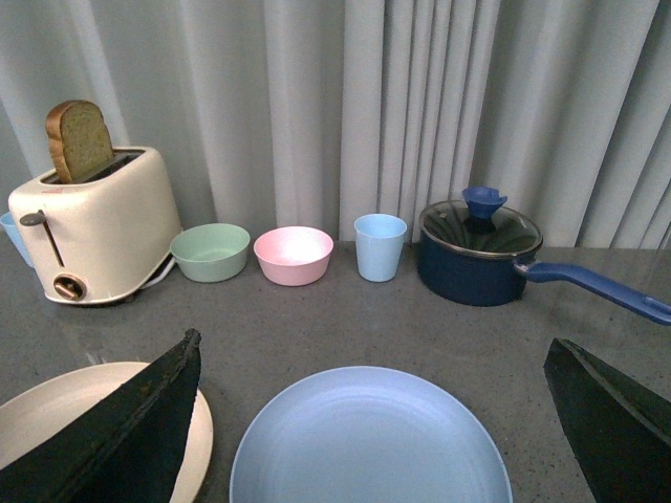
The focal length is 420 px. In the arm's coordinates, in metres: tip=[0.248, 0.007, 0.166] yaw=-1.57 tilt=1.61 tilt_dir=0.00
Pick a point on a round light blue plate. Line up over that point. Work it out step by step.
Round light blue plate: pixel (367, 440)
Spot straight below the gripper: below the image
Offset right in the image ≈ 0.014 m
Offset up in the image ≈ 0.181 m
Image right, in the arm's axes = (cos(yaw), sin(yaw)) = (cos(-1.57), sin(-1.57)) = (0.001, -1.000)
Image up, in the arm's axes = (-sin(yaw), cos(yaw)) = (1.000, 0.001)
Move = offset right * image right + offset up * image up = 0.014 * (0.001, -1.000) + 0.181 * (1.000, 0.001) = (0.181, -0.014) m
New position = tip + move = (0.248, 0.007) + (0.181, -0.014) = (0.429, -0.007) m
Length of the move = sqrt(0.181^2 + (-0.014)^2) = 0.182 m
Lined up already (within 0.02 m)? 0.182 >= 0.02, so no
